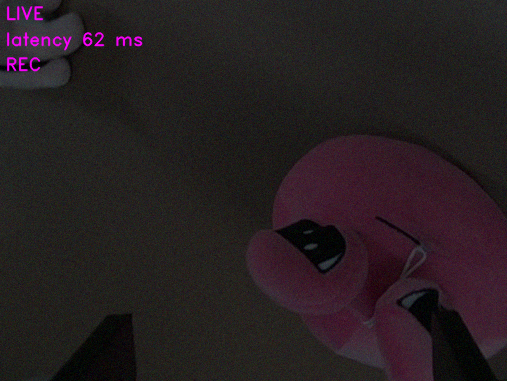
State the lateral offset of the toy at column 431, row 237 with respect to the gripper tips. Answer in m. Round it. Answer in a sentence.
Laterally, the toy at column 431, row 237 lies away from the gripper tips by 0.08 m to the right.

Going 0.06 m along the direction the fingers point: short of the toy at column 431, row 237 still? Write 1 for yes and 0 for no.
1

